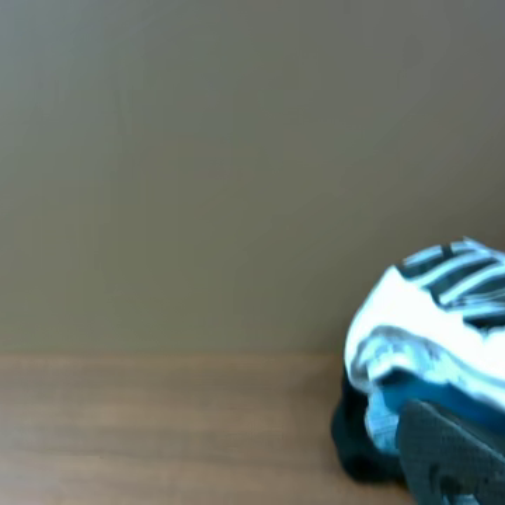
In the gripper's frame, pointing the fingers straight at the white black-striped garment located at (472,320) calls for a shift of 9.0 inches to the right and 5.3 inches down.
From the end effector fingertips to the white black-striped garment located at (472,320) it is 14.2 inches.
